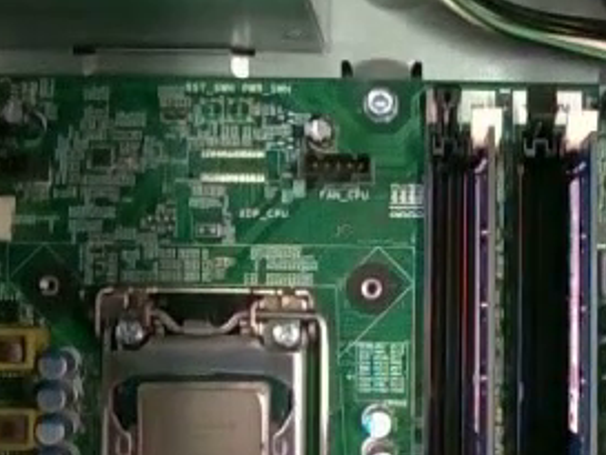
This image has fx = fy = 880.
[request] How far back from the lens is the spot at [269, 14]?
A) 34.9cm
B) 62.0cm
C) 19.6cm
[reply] C) 19.6cm
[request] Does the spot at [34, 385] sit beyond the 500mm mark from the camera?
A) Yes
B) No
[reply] B) No
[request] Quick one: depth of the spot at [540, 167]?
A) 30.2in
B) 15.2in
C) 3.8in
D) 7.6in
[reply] D) 7.6in
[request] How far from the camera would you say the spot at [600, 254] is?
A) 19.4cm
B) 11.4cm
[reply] A) 19.4cm
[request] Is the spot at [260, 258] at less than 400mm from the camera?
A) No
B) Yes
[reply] B) Yes
